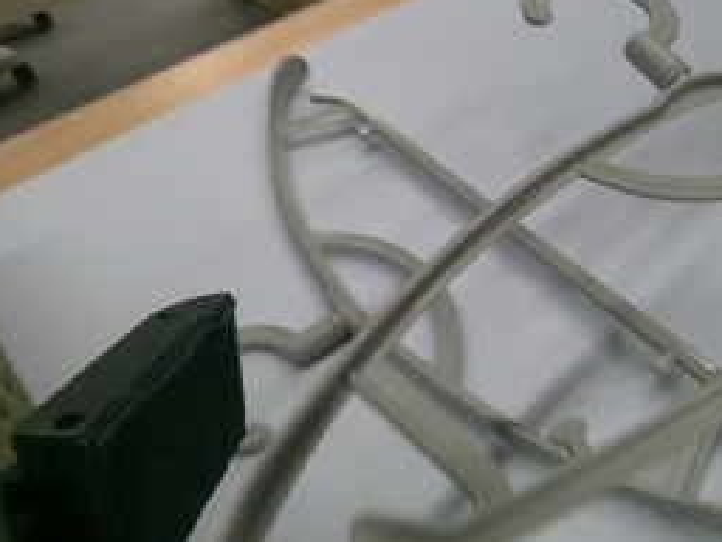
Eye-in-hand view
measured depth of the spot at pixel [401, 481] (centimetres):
24.2
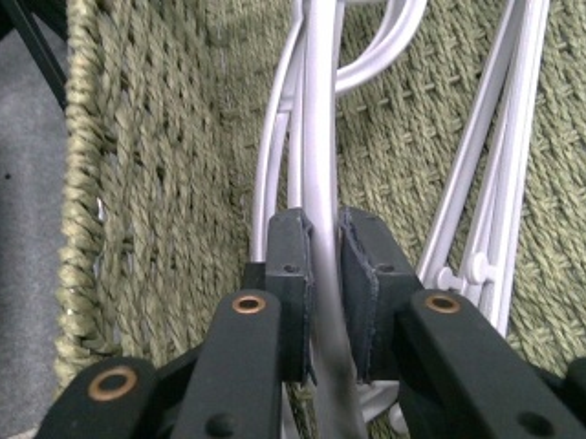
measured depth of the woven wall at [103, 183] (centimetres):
10.4
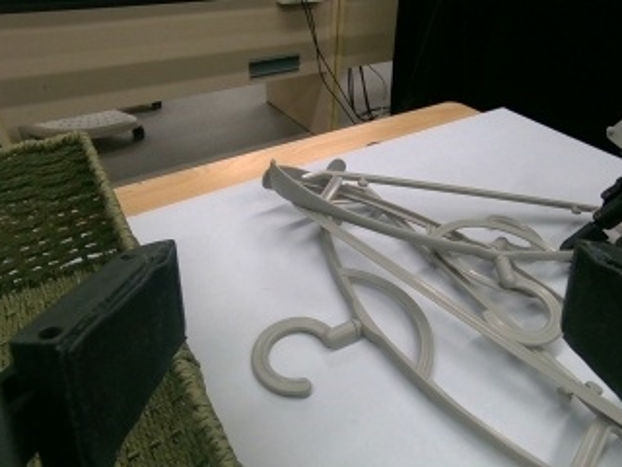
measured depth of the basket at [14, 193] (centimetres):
30.9
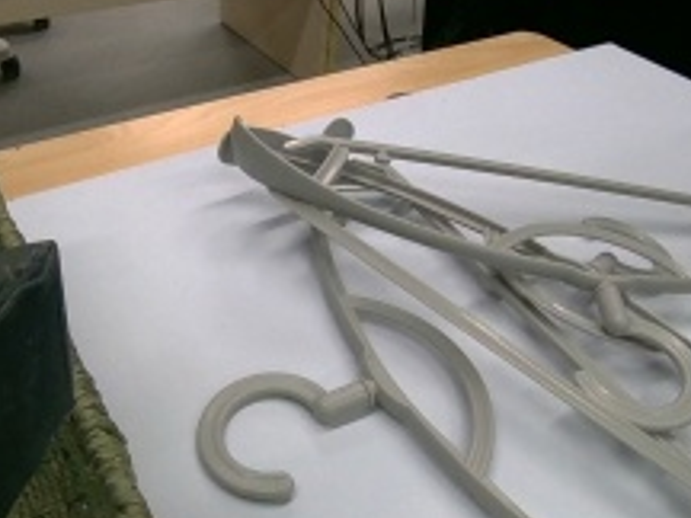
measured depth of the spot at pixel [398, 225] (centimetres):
37.8
